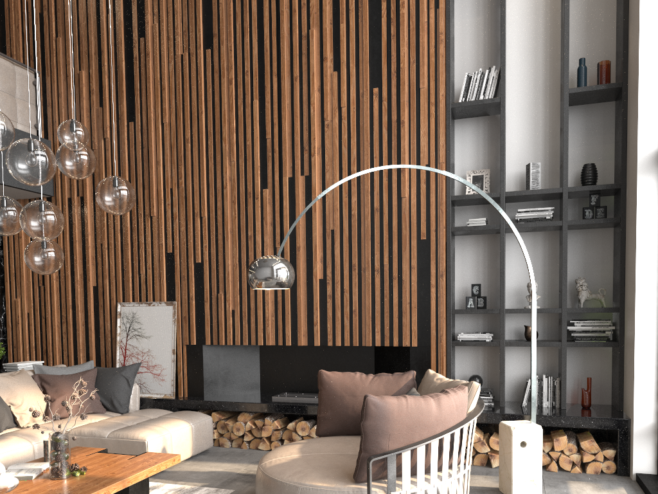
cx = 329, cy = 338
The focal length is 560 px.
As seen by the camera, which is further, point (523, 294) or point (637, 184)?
point (523, 294)

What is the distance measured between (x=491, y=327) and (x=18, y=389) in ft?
14.1

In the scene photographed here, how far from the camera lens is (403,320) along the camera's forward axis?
16.7 feet

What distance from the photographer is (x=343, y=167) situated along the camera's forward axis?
5.19 meters

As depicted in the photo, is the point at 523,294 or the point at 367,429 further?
the point at 523,294

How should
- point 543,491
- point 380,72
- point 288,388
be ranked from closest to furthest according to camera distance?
point 543,491, point 380,72, point 288,388

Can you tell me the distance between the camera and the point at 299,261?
17.6ft

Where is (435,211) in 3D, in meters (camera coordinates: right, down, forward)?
(0.95, -1.12, 4.97)

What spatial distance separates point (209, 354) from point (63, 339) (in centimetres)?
181

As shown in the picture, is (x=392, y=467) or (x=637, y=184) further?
(x=637, y=184)

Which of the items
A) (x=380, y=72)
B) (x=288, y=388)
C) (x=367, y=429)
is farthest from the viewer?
(x=288, y=388)

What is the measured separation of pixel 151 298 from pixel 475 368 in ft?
11.1

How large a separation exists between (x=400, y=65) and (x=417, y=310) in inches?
85.7

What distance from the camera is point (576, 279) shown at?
196 inches

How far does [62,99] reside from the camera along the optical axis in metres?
6.12

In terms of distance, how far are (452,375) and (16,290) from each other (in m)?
5.01

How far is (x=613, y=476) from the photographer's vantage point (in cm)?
446

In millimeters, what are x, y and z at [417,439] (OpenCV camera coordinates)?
(491, 556, 3102)

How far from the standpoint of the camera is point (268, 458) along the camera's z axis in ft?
12.0

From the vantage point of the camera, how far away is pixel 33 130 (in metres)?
6.11

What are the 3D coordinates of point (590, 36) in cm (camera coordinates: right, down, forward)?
(230, -266, 495)

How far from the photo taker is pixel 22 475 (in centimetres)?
339

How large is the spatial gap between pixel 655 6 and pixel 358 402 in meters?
3.63
